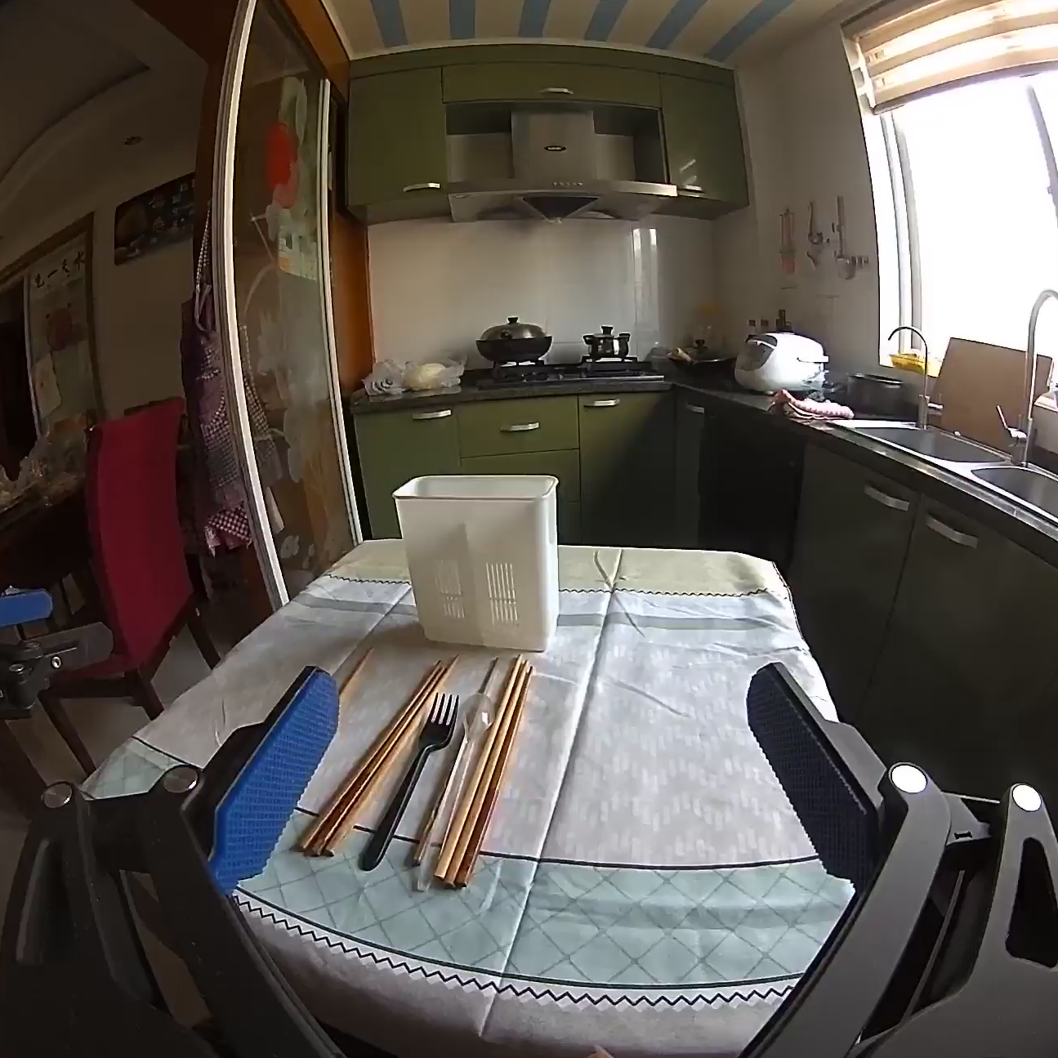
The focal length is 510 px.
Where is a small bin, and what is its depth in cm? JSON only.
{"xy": [479, 536], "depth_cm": 43.7}
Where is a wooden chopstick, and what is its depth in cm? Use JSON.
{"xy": [511, 735], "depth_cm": 37.2}
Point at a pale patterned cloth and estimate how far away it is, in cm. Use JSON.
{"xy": [652, 897], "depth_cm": 23.5}
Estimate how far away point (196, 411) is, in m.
1.102
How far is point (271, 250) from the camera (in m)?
1.049
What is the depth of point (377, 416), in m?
1.822
